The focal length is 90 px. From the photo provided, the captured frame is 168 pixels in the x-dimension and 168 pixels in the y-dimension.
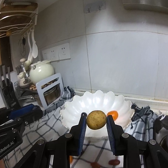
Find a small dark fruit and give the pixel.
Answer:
(84,113)

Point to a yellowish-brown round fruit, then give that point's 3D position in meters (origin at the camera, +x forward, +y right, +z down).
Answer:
(96, 120), at (0.110, 0.015, 0.045)

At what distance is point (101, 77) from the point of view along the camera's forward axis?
0.463 meters

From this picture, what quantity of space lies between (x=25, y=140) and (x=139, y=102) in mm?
549

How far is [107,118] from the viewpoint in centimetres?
11.1

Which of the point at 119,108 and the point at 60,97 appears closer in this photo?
the point at 119,108

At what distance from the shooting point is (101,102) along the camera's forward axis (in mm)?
445

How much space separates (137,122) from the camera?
0.290 m

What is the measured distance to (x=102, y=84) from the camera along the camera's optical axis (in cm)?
47.8

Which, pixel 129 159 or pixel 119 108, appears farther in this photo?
pixel 119 108

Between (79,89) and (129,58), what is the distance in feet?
1.104

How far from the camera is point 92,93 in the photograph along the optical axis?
18.48 inches

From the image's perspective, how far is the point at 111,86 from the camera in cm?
45.5

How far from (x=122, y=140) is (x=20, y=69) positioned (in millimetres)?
704

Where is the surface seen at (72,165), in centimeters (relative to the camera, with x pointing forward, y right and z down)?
(19.1, -4.2, 23.0)

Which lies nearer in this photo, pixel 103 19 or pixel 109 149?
pixel 109 149

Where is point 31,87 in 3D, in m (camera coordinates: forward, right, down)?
(0.498, -0.314, 0.016)

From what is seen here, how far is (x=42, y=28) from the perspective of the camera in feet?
1.764

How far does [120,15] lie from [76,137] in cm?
44.8
